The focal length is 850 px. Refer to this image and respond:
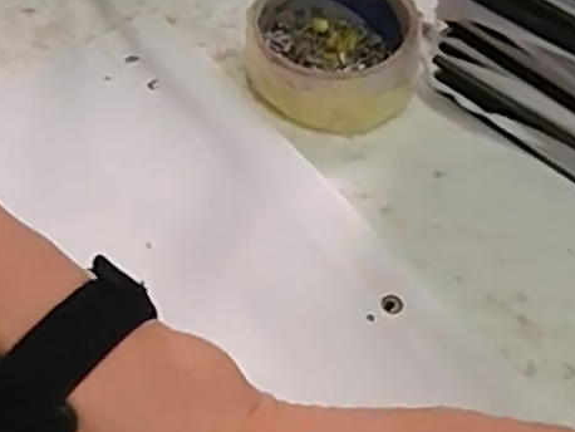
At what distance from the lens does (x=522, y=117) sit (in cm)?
42.3

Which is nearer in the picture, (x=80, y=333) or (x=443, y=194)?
(x=80, y=333)

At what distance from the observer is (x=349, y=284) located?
0.362 m

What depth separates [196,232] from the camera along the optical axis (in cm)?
37.4

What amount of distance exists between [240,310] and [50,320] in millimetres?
119

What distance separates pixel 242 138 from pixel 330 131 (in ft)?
0.146

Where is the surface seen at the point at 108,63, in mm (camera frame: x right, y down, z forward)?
(-93, -80, 434)

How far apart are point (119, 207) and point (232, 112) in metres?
0.088

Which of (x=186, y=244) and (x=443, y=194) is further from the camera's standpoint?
(x=443, y=194)

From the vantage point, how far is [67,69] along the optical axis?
431 millimetres

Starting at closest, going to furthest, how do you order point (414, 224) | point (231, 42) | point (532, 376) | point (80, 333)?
1. point (80, 333)
2. point (532, 376)
3. point (414, 224)
4. point (231, 42)

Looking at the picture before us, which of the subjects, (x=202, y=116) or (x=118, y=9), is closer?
(x=202, y=116)

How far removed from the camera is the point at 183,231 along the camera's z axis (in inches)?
14.70

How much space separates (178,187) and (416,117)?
0.444 ft

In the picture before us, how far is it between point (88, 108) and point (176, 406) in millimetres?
217

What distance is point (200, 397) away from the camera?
242 mm

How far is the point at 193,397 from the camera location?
0.791ft

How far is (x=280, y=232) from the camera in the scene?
380 mm

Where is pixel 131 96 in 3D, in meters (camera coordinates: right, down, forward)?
(-0.079, -0.060, 0.421)

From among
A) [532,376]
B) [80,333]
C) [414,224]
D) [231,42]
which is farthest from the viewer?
[231,42]

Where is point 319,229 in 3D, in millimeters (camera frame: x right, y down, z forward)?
(14, 6, 384)

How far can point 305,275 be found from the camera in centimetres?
36.4

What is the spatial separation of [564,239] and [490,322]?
0.063 m
